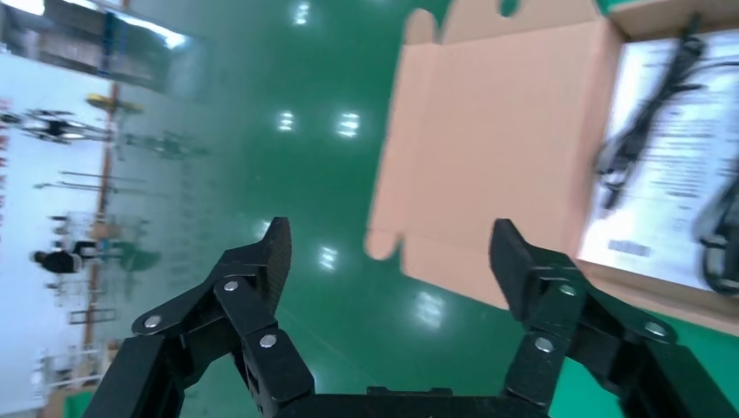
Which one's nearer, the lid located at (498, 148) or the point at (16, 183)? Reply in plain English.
In this photo, of the lid located at (498, 148) and the point at (16, 183), the one closer to the camera is the lid located at (498, 148).
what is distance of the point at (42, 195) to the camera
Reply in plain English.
From the lens, the point at (42, 195) is about 144.9 inches away.
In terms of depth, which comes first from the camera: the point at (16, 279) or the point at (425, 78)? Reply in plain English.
Between the point at (16, 279) and the point at (425, 78), the one more in the foreground is the point at (425, 78).
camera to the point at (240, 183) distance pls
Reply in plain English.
In camera coordinates, the point at (240, 183) has a depth of 35.2 inches.
